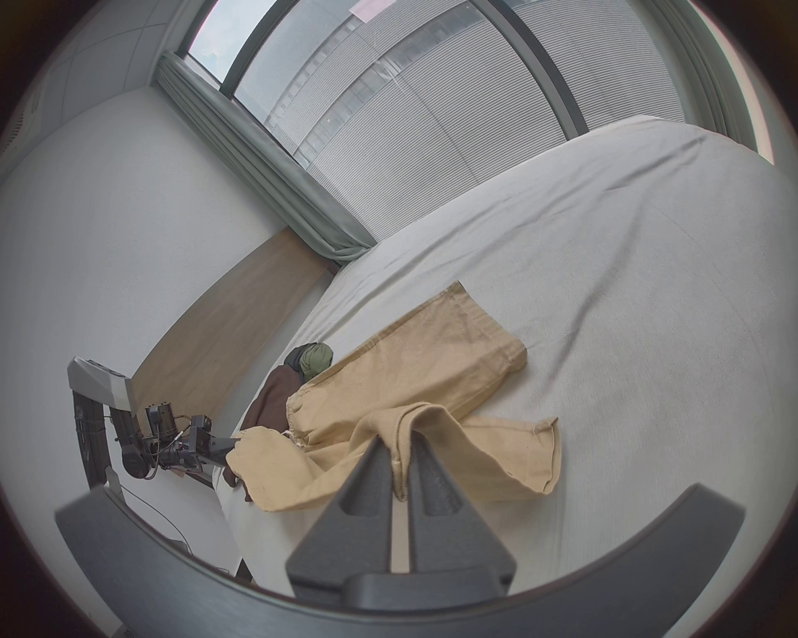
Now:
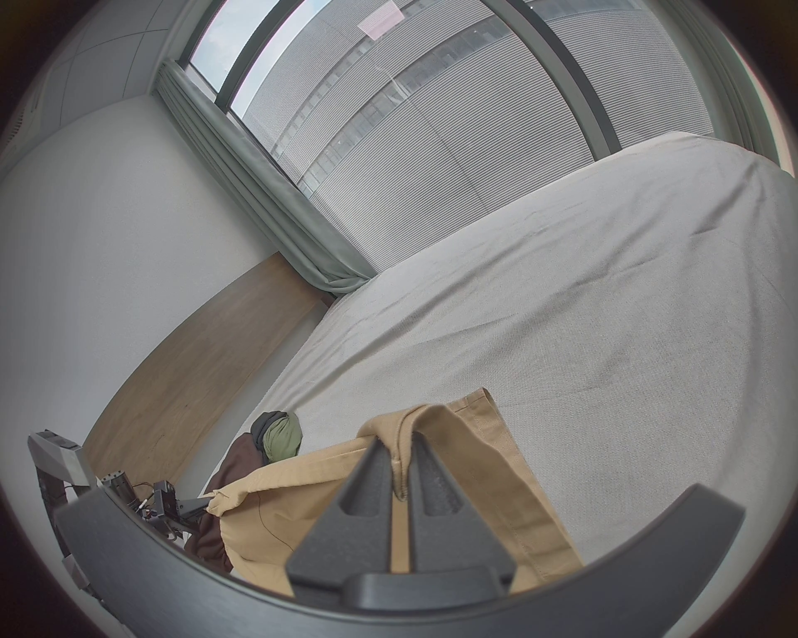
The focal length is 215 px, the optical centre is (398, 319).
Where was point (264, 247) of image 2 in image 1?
[275, 222]
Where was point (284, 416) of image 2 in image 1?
[315, 344]
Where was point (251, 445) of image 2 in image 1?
[289, 368]
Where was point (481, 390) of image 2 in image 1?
[458, 283]
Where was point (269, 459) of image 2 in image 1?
[307, 374]
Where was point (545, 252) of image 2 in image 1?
[506, 210]
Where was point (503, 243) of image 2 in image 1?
[479, 207]
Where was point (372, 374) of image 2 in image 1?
[386, 300]
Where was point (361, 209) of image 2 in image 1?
[362, 185]
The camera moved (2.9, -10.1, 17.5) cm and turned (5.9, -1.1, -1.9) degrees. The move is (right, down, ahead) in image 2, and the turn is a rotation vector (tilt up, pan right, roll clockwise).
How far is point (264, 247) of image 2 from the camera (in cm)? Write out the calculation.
In image 1: (275, 222)
Lens distortion: too large to triangulate
Depth: about 112.2 cm
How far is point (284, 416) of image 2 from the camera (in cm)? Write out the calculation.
In image 1: (315, 344)
Lens distortion: too large to triangulate
Depth: about 46.0 cm
